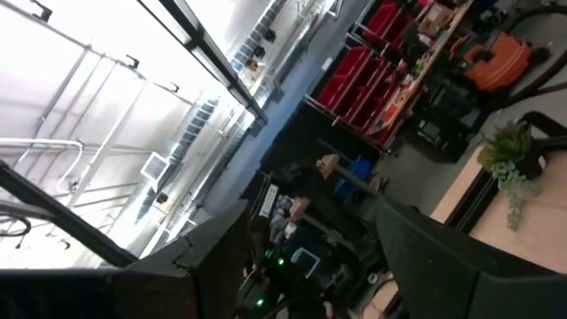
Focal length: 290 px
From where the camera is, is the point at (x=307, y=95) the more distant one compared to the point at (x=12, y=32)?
Yes.

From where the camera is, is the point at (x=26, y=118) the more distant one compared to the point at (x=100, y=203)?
No.

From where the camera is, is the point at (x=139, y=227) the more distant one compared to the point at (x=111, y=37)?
Yes.

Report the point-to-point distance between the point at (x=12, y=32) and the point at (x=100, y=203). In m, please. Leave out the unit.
2.37

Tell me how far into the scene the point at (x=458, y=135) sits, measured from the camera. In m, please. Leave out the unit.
2.59

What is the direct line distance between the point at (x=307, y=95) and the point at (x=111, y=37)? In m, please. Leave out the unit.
2.78

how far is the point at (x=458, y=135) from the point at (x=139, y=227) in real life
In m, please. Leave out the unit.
4.26

